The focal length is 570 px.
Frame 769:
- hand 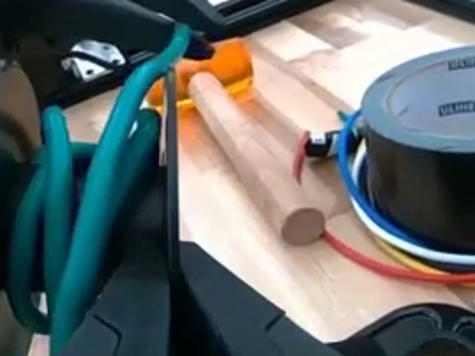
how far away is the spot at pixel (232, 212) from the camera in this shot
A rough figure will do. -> 405 millimeters
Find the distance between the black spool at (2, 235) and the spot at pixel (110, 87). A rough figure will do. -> 535 millimeters
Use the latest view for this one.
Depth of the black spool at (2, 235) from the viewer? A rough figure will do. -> 106 millimeters
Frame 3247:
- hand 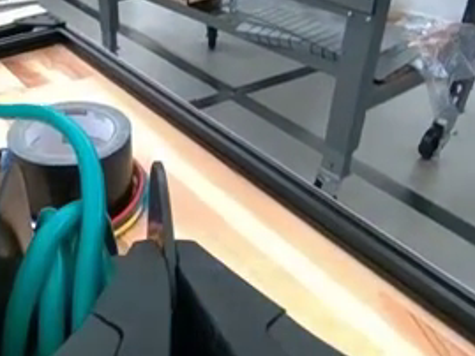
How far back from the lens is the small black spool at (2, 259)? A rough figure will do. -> 99 millimeters
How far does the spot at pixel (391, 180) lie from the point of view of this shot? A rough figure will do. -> 1965 millimeters
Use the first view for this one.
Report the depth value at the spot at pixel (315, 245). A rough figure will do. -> 362 millimeters
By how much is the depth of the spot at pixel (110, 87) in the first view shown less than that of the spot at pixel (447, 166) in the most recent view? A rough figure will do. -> 1433 millimeters
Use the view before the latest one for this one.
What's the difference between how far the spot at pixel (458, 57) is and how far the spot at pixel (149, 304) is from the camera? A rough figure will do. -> 281 millimeters
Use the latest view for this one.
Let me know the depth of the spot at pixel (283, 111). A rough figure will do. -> 2329 millimeters
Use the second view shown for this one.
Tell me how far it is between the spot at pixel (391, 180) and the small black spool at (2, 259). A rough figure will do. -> 1935 millimeters
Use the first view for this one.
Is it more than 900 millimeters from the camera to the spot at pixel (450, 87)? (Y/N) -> N
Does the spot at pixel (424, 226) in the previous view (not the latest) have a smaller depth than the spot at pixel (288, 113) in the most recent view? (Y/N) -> Y
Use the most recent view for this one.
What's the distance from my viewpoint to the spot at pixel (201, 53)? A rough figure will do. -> 2756 millimeters
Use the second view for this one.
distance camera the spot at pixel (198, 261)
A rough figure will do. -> 94 millimeters
